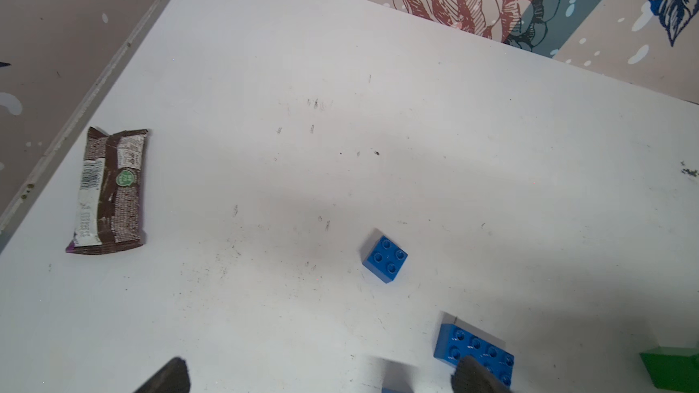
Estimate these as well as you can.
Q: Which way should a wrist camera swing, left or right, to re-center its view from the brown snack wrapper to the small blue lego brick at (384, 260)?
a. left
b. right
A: b.
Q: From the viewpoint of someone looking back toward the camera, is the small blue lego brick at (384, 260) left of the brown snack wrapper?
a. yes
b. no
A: a.
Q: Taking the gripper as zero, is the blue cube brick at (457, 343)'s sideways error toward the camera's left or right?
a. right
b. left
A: a.
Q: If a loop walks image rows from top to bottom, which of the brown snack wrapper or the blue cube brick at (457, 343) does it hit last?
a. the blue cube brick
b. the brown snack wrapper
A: a.
